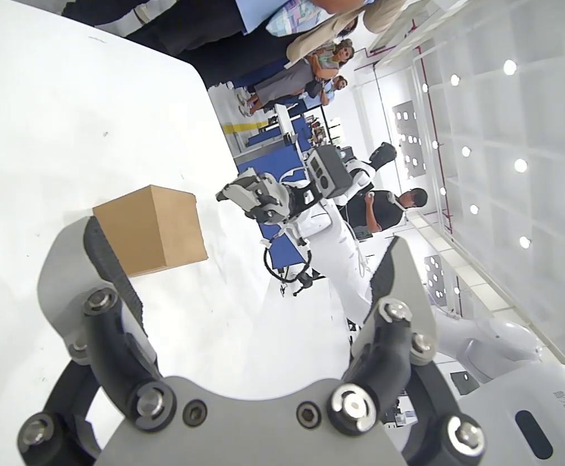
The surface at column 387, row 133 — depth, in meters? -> 6.959
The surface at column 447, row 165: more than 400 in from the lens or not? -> no
